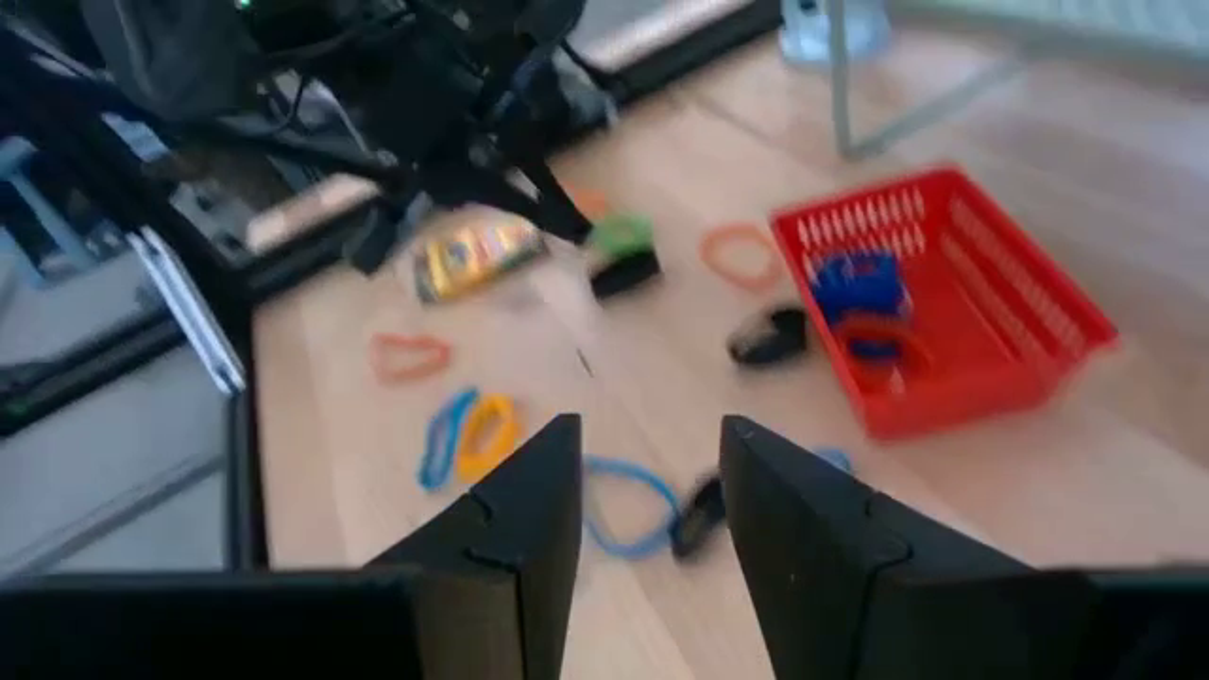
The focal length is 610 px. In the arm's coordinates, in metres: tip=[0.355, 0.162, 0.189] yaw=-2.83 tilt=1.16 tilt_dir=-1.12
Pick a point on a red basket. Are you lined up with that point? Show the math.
Red basket: pixel (1009, 323)
Spot straight below the gripper: below the image
Gap right in the image ≈ 0.155 m
Gap up in the image ≈ 0.171 m
Image right, in the arm's axes = (cos(yaw), sin(yaw)) = (cos(-2.83), sin(-2.83)) = (-0.952, -0.307)
Image up, in the arm's axes = (-sin(yaw), cos(yaw)) = (0.307, -0.952)
Move = gap right * image right + gap up * image up = 0.155 * (-0.952, -0.307) + 0.171 * (0.307, -0.952) = (-0.095, -0.210) m
New position = tip + move = (0.355, 0.162) + (-0.095, -0.210) = (0.260, -0.048) m
Length of the move = sqrt((-0.095)^2 + (-0.210)^2) = 0.230 m
Lined up (within 0.02 m)? 0.230 >= 0.02, so no
